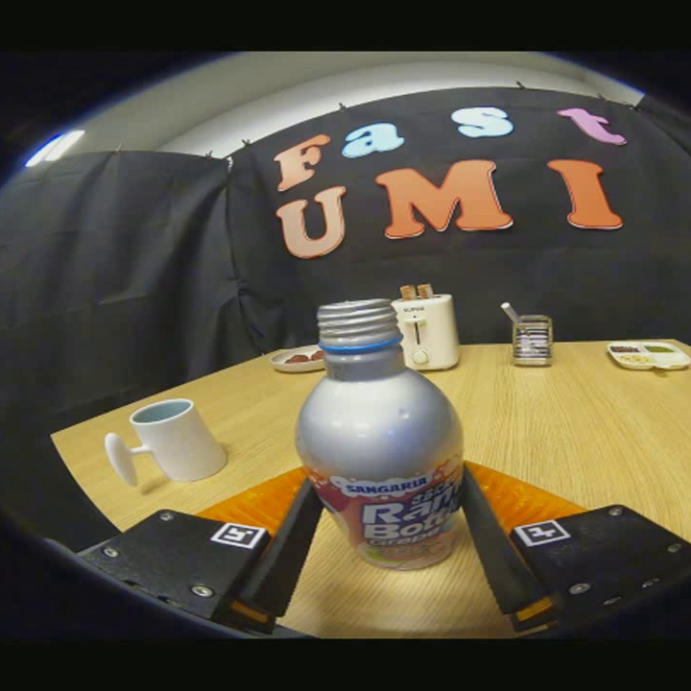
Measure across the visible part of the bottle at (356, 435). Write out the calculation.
Real size ≈ 6.0 cm
Edges: (296, 435), (462, 435)
Size in the image = 462 − 296 = 166 px
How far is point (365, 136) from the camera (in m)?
0.759
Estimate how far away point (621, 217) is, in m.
0.575
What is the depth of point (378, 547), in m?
0.118
